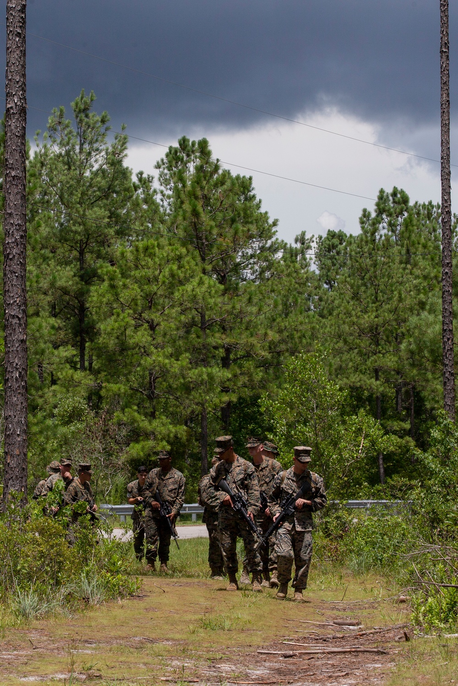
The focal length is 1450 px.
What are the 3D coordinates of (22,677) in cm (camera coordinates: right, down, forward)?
(-135, 219, 949)

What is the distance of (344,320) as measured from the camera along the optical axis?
58781mm

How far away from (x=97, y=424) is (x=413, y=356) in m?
9.79

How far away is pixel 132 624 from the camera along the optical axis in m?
13.7

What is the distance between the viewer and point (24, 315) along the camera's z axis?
19109mm

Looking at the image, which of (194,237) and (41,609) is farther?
(194,237)

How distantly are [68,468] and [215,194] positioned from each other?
1183 inches

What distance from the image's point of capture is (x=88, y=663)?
34.2ft

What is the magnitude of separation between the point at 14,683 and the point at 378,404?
50400 millimetres

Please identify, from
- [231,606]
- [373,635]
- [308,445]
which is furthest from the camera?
[308,445]

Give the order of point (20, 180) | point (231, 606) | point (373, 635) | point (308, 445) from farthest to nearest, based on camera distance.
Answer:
point (308, 445)
point (20, 180)
point (231, 606)
point (373, 635)

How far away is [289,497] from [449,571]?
297cm

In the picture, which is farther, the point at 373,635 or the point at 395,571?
the point at 395,571

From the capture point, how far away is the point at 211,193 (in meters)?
49.3

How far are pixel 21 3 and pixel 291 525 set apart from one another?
797 cm

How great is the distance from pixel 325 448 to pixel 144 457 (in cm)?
2119

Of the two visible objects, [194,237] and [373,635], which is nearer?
[373,635]

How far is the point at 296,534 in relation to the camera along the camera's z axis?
17.7 meters

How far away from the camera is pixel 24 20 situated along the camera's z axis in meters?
19.9

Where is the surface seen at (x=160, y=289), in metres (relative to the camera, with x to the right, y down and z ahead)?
(-2.18, -1.70, 45.84)

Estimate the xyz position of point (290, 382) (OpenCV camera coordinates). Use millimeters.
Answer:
(1169, 757, 27734)

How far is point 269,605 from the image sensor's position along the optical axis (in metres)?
16.2

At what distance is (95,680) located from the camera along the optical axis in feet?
31.5
